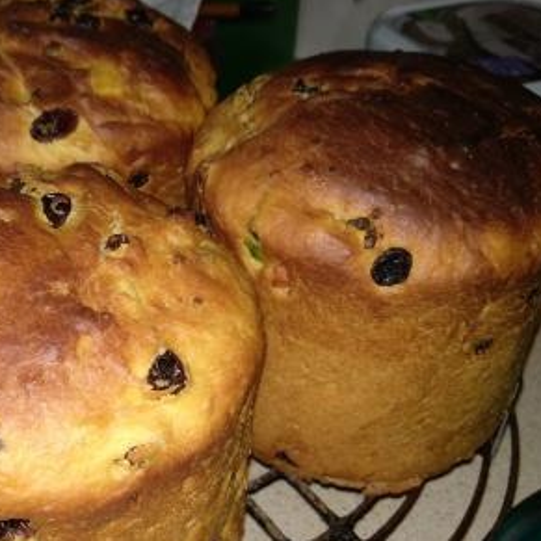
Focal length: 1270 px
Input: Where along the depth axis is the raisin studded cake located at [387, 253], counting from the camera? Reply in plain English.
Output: 384 mm, roughly.
